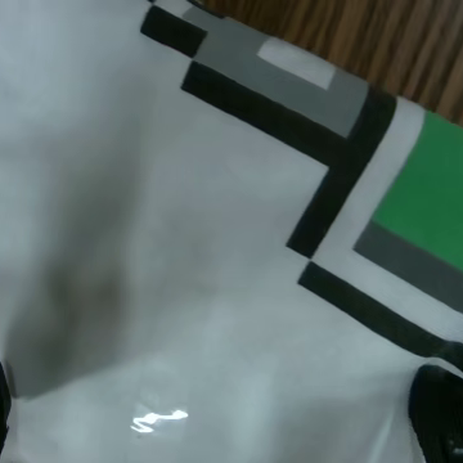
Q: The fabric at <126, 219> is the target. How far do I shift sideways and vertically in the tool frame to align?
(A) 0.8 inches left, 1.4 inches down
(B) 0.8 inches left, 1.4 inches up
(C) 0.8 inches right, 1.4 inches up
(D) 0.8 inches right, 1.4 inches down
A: (B) 0.8 inches left, 1.4 inches up
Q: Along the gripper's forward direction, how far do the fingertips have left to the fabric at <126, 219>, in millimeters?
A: 13 millimeters
